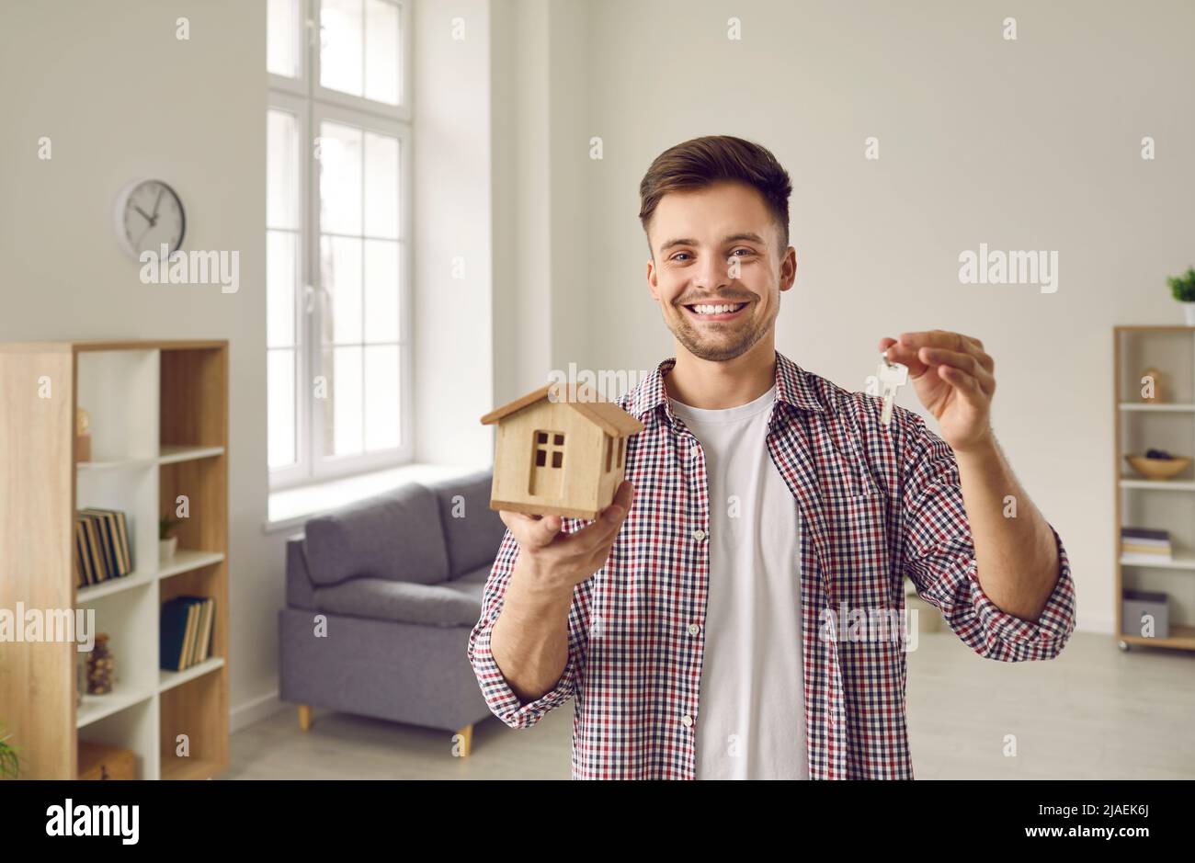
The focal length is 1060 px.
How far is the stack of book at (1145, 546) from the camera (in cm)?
497.7
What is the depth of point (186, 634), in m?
3.51
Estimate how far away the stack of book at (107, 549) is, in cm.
315.8
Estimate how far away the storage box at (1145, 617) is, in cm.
495.7
